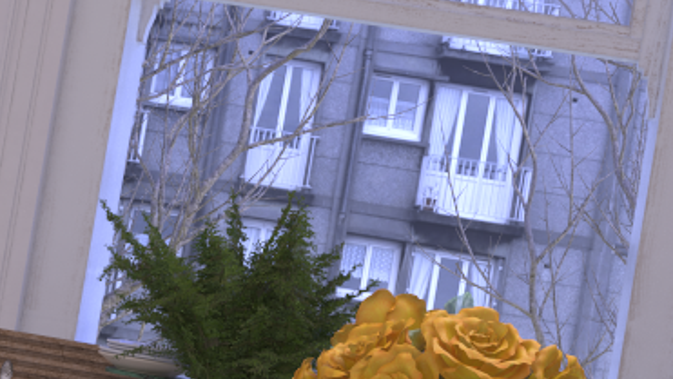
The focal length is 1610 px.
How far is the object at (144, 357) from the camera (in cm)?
262.0
